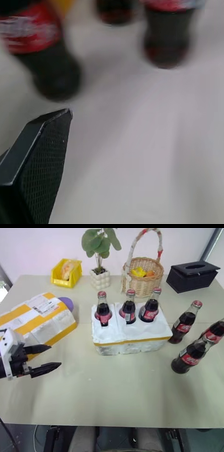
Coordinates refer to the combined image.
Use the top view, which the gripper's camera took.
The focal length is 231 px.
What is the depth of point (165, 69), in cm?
26.3
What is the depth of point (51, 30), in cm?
17.9
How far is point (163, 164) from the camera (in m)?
0.21
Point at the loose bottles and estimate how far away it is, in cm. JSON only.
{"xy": [36, 39], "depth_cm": 17.5}
